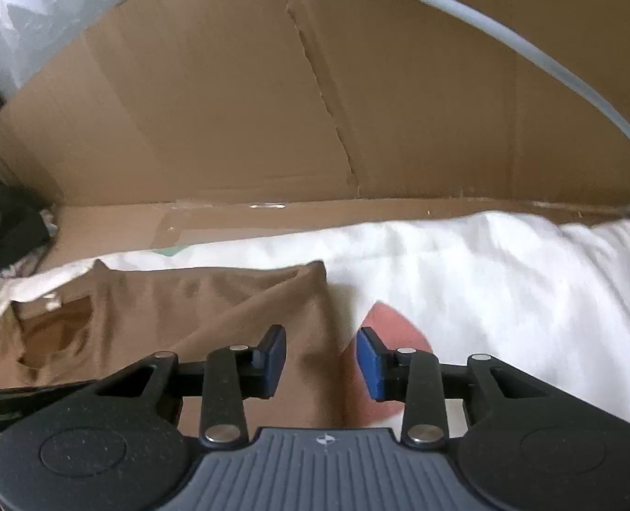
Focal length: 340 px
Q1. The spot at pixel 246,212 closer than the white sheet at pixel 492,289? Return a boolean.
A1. false

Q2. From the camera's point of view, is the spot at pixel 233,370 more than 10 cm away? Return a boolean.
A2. false

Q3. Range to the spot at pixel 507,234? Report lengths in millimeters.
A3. About 180 mm.

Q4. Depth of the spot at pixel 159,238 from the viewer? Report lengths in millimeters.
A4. Looks like 338 mm.

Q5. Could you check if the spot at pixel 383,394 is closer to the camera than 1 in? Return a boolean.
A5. false

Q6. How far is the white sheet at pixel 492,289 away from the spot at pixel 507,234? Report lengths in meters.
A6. About 0.039 m, straight-line.

